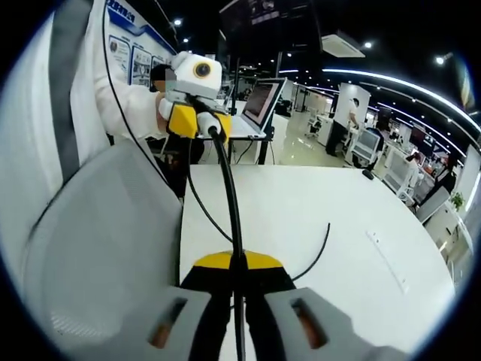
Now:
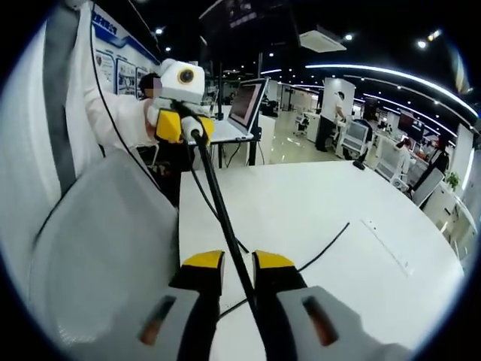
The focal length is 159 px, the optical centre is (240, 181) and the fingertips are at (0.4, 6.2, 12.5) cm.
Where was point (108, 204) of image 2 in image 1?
[111, 194]
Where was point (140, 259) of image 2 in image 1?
[141, 250]
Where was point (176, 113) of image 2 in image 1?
[191, 108]
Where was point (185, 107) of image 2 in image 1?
[200, 102]
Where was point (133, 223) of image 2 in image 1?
[136, 215]
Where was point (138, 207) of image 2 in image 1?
[142, 199]
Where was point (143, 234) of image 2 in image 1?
[146, 225]
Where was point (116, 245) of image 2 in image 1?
[116, 236]
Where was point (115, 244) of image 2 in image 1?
[116, 235]
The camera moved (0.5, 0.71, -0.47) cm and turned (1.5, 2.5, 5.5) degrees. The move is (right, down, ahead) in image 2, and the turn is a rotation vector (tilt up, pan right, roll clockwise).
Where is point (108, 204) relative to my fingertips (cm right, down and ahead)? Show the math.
In image 1: (111, 194)
Lens distortion: too large to triangulate
Depth by eye ≈ 20.3 cm
Right of the camera ≈ -23.0 cm
Down from the camera ≈ 4.0 cm
Offset = (right, down, depth) − fingertips = (-23.0, 4.0, 20.3) − (0.4, 6.2, 12.5) = (-23.4, -2.2, 7.8) cm
Would the fingertips close on that exact spot? no
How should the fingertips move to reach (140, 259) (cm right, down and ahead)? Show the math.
In image 1: (141, 250)
Lens distortion: too large to triangulate
Depth by eye ≈ 22.3 cm
Right of the camera ≈ -18.3 cm
Down from the camera ≈ 14.2 cm
Offset = (right, down, depth) − fingertips = (-18.3, 14.2, 22.3) − (0.4, 6.2, 12.5) = (-18.7, 8.0, 9.8) cm
Would the fingertips close on that exact spot? no
